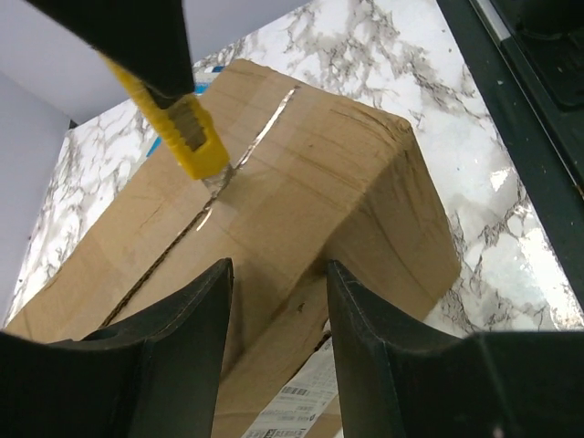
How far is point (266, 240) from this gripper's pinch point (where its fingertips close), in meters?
0.013

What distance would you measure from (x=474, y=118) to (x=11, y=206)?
711 mm

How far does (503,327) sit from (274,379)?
0.185 metres

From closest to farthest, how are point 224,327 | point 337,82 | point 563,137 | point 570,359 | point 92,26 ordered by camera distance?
point 570,359
point 92,26
point 224,327
point 563,137
point 337,82

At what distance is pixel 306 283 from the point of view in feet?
0.467

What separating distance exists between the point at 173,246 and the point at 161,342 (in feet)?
0.361

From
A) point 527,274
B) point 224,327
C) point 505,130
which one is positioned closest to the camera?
point 224,327

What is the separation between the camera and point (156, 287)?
0.554 ft

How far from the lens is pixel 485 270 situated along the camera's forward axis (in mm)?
274

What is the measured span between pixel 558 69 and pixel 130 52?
0.357 meters

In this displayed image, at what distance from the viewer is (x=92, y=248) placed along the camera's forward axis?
8.19 inches

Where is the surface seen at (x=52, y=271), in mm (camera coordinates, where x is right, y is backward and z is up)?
(-369, -538, -73)

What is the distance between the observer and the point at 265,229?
15.6 centimetres

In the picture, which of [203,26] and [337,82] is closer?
[337,82]

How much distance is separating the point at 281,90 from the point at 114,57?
0.325 feet

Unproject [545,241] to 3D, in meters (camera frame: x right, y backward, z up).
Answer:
(0.188, -0.264, -0.013)

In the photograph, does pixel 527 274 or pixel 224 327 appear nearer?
pixel 224 327

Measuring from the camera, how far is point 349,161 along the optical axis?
153mm

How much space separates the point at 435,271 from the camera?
239 mm

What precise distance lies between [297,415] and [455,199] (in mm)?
219

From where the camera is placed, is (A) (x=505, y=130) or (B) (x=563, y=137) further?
(A) (x=505, y=130)

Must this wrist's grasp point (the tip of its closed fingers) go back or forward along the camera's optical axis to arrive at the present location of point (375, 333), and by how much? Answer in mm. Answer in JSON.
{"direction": "back", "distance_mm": 74}

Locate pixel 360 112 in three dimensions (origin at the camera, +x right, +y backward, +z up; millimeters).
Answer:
(30, -162, 50)

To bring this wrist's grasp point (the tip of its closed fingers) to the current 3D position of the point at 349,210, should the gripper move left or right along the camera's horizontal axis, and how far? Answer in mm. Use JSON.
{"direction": "right", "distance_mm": 28}

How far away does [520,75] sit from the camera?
33.0 centimetres

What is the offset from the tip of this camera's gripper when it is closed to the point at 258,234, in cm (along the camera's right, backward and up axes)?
(-0.9, -0.7, 1.4)

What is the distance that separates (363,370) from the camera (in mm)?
74
